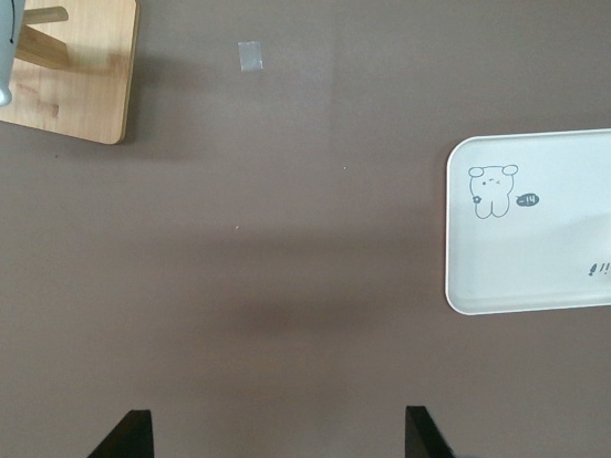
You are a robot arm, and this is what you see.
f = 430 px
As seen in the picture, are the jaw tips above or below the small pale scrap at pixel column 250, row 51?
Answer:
In the picture, the jaw tips are below the small pale scrap at pixel column 250, row 51.
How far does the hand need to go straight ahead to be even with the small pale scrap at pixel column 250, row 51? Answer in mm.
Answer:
329 mm in the pointing direction.
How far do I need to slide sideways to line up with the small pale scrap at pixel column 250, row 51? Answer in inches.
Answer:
My estimate is 2.1 in left.
